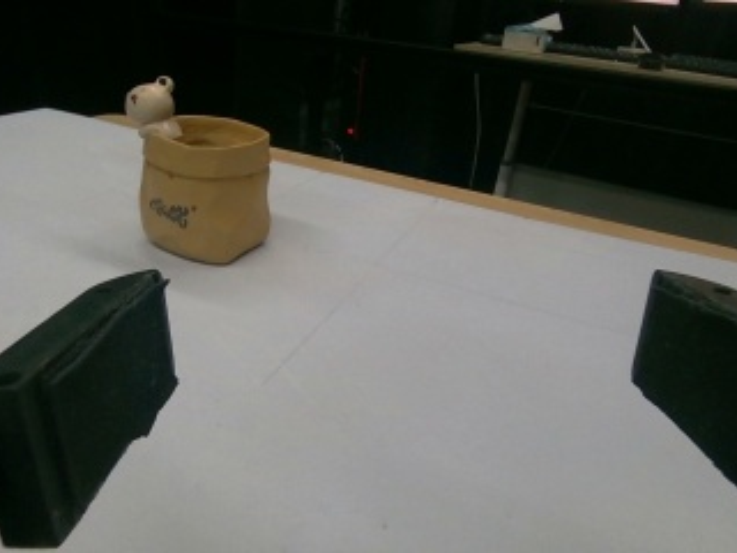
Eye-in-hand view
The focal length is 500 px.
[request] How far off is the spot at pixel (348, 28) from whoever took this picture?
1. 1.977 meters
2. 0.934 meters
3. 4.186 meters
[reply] 1
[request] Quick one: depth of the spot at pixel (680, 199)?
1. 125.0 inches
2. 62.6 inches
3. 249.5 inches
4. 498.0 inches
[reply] 2
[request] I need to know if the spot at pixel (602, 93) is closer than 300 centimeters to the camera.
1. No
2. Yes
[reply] 2
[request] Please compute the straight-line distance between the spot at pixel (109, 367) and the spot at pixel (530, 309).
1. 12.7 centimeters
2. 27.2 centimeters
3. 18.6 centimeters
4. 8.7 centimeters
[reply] 2
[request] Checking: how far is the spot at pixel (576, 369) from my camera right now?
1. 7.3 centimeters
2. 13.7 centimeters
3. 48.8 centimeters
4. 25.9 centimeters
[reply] 4
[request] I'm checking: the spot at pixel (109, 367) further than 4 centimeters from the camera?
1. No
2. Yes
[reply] 2
